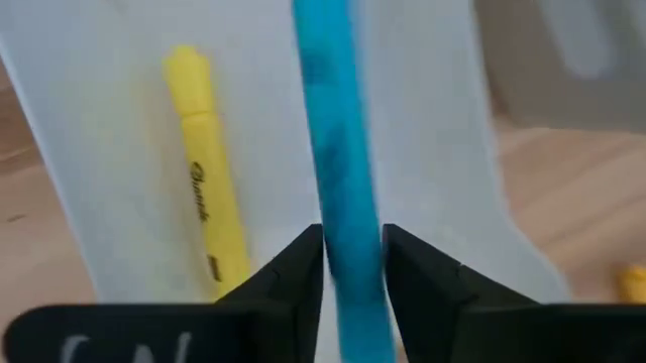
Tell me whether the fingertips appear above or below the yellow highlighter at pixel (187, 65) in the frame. below
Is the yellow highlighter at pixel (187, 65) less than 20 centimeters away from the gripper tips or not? yes
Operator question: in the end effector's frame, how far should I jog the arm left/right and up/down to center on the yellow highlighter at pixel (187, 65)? left: 6.8 centimeters; up: 5.6 centimeters
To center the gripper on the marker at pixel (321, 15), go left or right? left
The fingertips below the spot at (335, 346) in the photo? no
